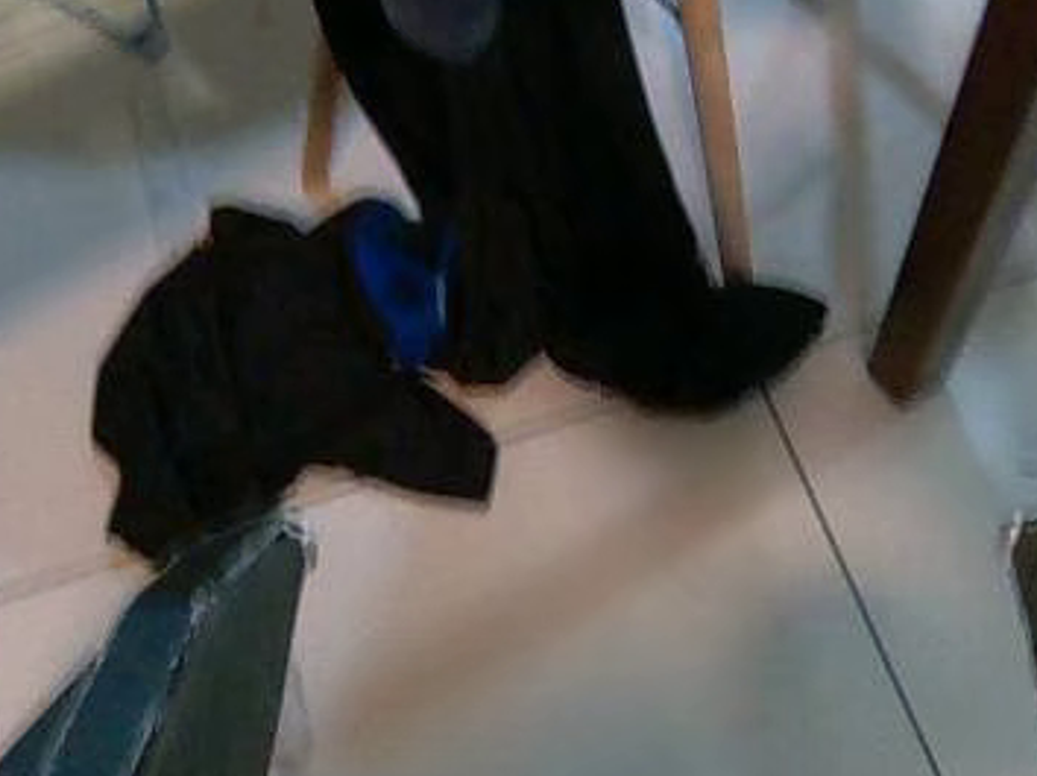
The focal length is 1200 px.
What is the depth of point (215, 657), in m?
0.089
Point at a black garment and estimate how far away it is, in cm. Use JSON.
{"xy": [250, 373], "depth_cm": 86.9}
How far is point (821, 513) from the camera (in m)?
0.846
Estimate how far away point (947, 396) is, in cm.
87.6
